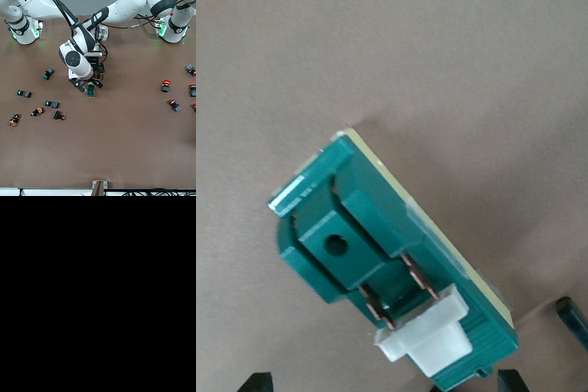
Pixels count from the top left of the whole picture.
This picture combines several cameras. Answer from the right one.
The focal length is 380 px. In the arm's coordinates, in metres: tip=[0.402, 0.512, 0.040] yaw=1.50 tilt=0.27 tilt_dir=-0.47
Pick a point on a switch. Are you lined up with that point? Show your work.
Switch: at (390, 267)
Going straight down, the gripper lands at: (397, 326)
Offset right in the image ~ 0.003 m
Offset up in the image ~ 0.052 m
Image right, in the arm's axes = (cos(yaw), sin(yaw)) = (cos(1.50), sin(1.50)) = (0.071, 0.997)
Image up, in the arm's axes = (-sin(yaw), cos(yaw)) = (-0.997, 0.071)
Move = offset right * image right + offset up * image up = 0.003 * (0.071, 0.997) + 0.052 * (-0.997, 0.071) = (-0.052, 0.007) m
New position = tip + move = (0.402, 0.512) + (-0.052, 0.007) = (0.350, 0.519) m
Length of the move = sqrt((-0.052)**2 + 0.007**2) = 0.052 m
Lined up (within 0.02 m)? 0.052 >= 0.02, so no
